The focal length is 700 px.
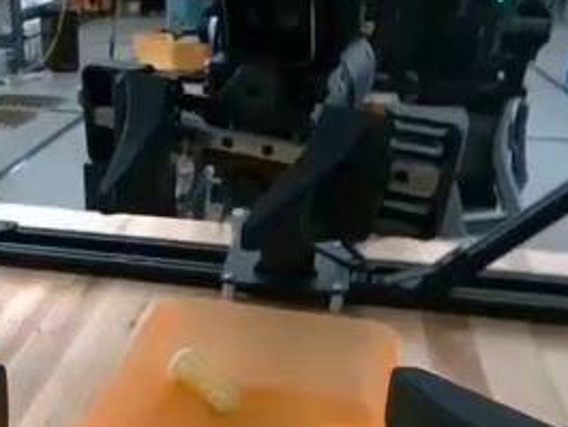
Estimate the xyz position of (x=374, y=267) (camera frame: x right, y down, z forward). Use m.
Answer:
(0.093, 0.059, 0.775)

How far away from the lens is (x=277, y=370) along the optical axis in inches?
22.99

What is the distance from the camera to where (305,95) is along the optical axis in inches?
13.91

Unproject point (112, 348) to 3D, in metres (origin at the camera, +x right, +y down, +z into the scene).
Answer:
(-0.159, 0.125, 0.624)

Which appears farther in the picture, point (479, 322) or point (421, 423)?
point (479, 322)

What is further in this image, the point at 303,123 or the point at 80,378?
the point at 80,378

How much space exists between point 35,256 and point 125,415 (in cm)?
34.4

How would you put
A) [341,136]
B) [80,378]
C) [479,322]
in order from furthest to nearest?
[479,322] → [80,378] → [341,136]

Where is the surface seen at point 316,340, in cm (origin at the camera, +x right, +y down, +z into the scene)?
(2.5, 10.4, 57.7)

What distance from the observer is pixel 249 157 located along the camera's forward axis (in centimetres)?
35.2

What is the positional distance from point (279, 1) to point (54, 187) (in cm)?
321.5

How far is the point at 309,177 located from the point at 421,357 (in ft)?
1.286

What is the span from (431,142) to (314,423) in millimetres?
284

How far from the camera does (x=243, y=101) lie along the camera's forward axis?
353 mm

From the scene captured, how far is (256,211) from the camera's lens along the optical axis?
313 millimetres

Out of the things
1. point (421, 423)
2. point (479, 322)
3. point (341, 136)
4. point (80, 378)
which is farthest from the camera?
point (479, 322)

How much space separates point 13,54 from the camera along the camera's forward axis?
5.191 metres

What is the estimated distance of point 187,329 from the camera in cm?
58.2

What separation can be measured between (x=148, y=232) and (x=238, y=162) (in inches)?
20.71

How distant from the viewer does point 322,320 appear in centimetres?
57.4

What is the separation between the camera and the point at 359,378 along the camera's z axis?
577 mm

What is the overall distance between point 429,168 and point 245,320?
0.276 meters
